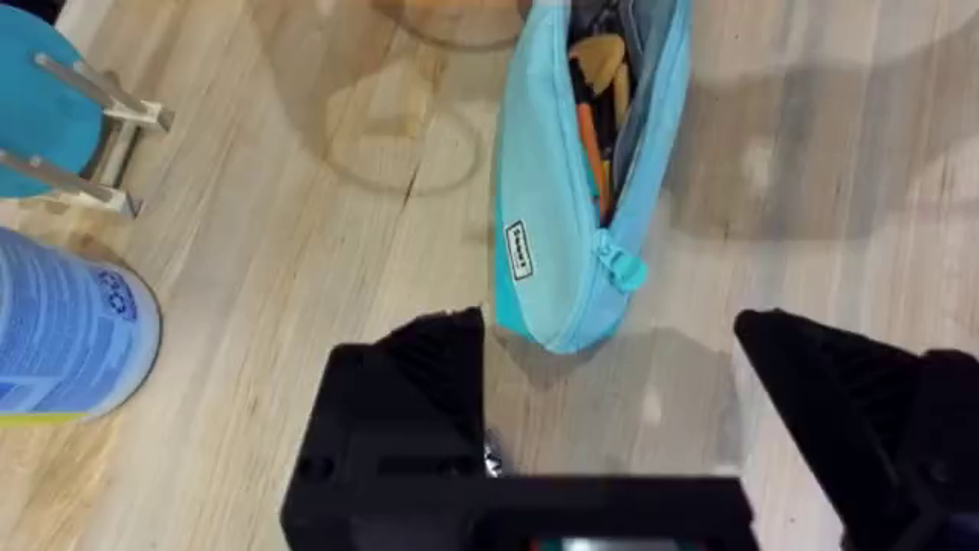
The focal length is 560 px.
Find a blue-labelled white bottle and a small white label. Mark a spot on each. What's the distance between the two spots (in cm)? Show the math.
Blue-labelled white bottle: pixel (80, 312), depth ≈ 30.6 cm
Small white label: pixel (517, 245), depth ≈ 32.0 cm
Offset across the image ≈ 24.4 cm
Depth offset = 32.0 - 30.6 = 1.4 cm
Total distance = sqrt(offset across the image^2 + depth offset^2) = sqrt(24.4^2 + 1.4^2) = 24.4 cm
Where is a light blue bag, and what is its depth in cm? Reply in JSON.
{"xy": [569, 268], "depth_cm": 28.3}
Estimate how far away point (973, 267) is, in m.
0.34
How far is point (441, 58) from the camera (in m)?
0.40
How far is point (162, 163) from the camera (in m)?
0.40
